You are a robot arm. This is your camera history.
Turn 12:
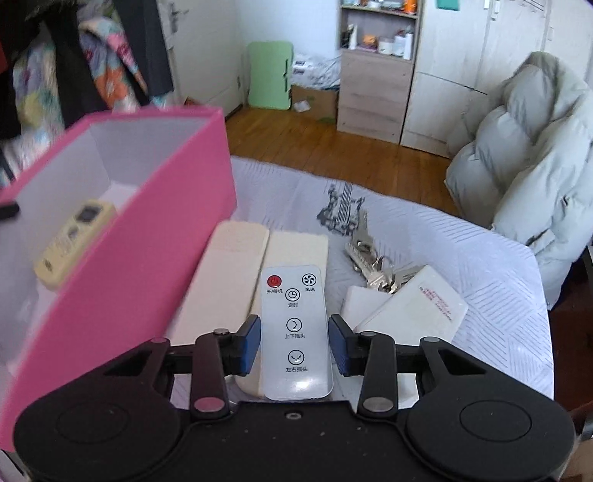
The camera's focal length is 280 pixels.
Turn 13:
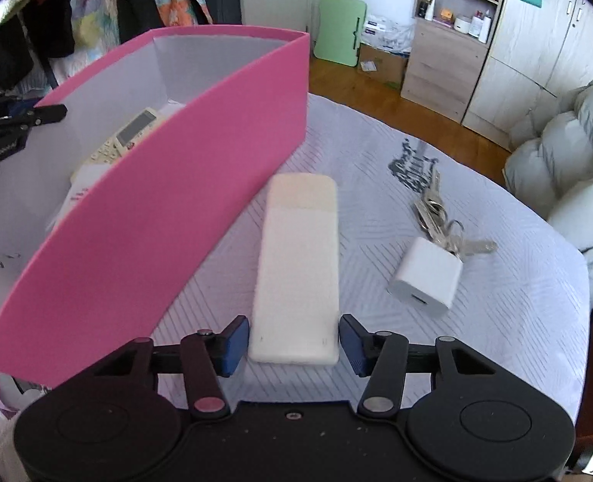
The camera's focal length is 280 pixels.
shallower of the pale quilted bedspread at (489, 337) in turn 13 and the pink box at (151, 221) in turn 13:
the pink box
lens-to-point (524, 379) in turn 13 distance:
14.7 centimeters
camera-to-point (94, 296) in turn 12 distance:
12.1 centimeters
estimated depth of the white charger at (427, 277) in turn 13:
17.7 centimeters
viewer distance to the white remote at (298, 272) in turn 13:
15.2 centimeters
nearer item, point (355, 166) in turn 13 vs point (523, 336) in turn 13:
point (523, 336) in turn 13
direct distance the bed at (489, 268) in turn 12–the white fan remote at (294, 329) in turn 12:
23.6 centimeters
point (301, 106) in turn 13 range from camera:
22.4 centimeters
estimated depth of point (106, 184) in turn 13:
9.6 centimeters
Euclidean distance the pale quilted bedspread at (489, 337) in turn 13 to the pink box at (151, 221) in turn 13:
23.2 centimeters
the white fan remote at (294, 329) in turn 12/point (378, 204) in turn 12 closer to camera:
the white fan remote at (294, 329) in turn 12
